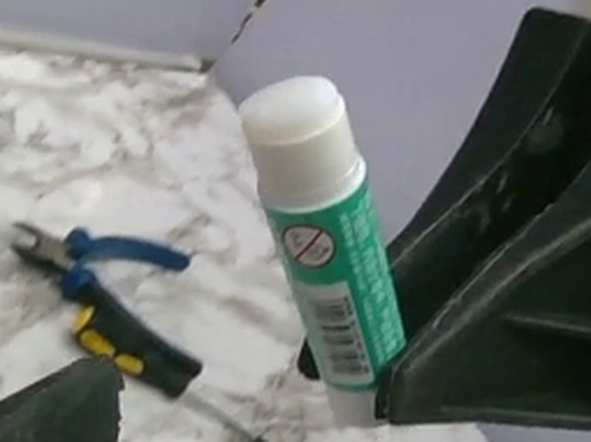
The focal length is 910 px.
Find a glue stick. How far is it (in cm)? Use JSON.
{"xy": [309, 163], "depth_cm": 14.6}
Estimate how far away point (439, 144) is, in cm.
92.4
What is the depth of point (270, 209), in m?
0.155
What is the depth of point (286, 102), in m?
0.147
